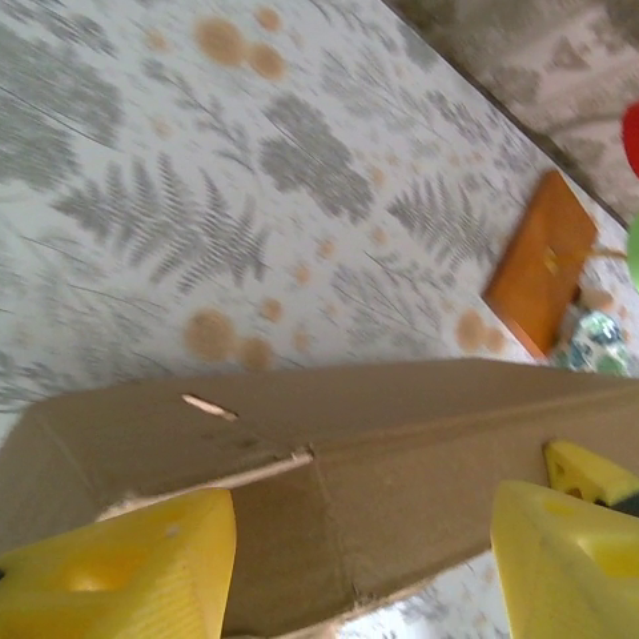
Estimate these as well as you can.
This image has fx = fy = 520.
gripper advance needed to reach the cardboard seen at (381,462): 6 centimeters.
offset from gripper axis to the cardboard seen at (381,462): Right by 1 centimeter and down by 5 centimeters.
